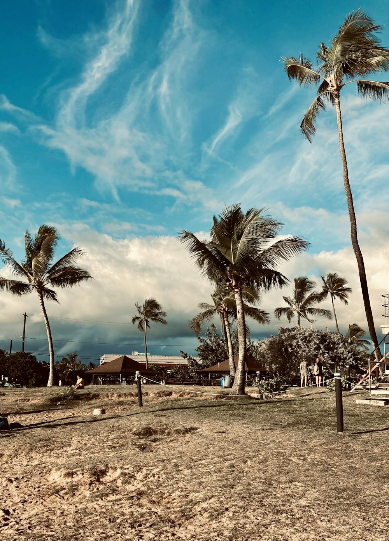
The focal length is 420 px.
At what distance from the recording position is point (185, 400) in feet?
46.8

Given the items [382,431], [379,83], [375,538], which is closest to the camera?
[375,538]

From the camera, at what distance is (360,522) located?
3.81 meters

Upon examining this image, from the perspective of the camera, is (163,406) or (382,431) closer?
(382,431)

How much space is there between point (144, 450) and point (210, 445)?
1.11 metres

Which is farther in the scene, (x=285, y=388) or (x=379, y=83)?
(x=285, y=388)

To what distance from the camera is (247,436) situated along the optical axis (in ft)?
24.6

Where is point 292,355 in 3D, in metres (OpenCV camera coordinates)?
(6.43, 5.54, 27.39)

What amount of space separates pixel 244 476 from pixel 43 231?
23.8 metres

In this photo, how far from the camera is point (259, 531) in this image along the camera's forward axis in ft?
12.5

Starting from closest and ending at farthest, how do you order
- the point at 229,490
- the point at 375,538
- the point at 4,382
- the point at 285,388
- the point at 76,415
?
the point at 375,538
the point at 229,490
the point at 76,415
the point at 285,388
the point at 4,382

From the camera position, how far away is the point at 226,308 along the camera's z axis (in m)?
29.7

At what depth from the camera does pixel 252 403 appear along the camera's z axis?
12.9 meters

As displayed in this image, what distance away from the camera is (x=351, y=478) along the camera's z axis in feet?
16.4

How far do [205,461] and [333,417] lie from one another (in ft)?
14.4

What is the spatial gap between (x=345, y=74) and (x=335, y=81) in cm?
70

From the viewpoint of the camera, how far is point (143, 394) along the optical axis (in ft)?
62.8

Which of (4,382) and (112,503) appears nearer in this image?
(112,503)

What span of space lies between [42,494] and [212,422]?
4.09 m

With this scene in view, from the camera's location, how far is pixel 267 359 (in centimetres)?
2800

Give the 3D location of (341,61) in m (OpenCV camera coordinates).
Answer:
(5.91, -8.40, 16.83)

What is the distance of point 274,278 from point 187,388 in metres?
7.79

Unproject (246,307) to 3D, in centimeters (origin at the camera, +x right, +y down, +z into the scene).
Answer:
(337, 241, 2714)
